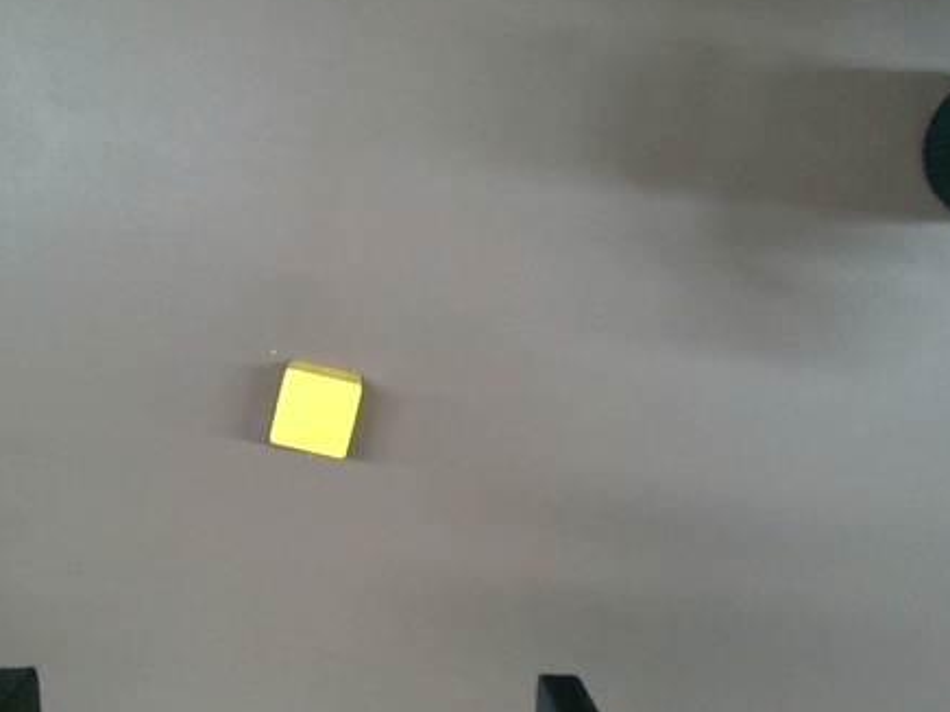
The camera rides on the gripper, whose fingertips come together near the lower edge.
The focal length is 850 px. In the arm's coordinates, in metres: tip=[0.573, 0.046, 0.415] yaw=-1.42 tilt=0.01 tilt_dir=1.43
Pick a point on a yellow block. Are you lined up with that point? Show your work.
Yellow block: at (319, 397)
Spot straight below the gripper: (336, 419)
Offset right in the picture ≈ -0.011 m
Offset up in the picture ≈ 0.015 m
Picture right, in the arm's axes = (cos(yaw), sin(yaw)) = (cos(-1.42), sin(-1.42)) = (0.150, -0.989)
Picture up, in the arm's axes = (-sin(yaw), cos(yaw)) = (0.989, 0.150)
Move = offset right × picture right + offset up × picture up = -0.011 × (0.150, -0.989) + 0.015 × (0.989, 0.150) = (0.013, 0.013) m
New position = tip + move = (0.573, 0.046) + (0.013, 0.013) = (0.586, 0.059) m
Distance to move = √(0.013² + 0.013²) = 0.018 m
Lined up (within 0.02 m)? 0.018 < 0.02, so yes
